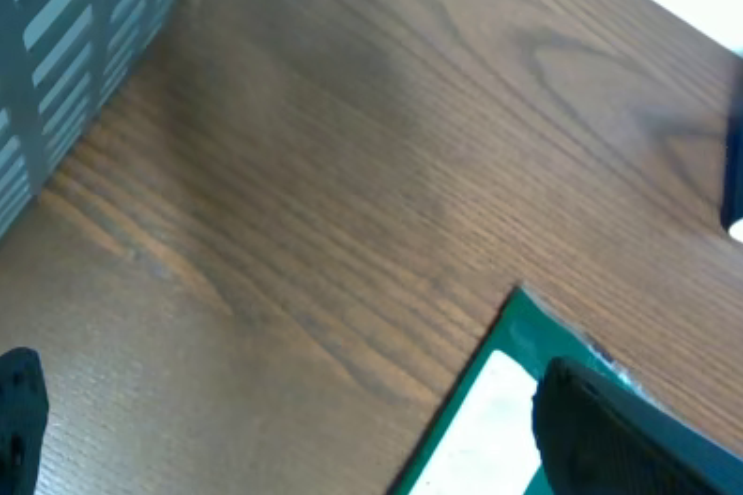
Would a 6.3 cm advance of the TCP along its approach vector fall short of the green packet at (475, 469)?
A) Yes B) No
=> A
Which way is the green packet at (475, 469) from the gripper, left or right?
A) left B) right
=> B
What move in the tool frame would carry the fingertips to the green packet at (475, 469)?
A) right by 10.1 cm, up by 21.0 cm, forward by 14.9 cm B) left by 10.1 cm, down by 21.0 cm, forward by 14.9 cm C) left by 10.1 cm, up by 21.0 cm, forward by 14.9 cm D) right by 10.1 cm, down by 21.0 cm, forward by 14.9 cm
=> D
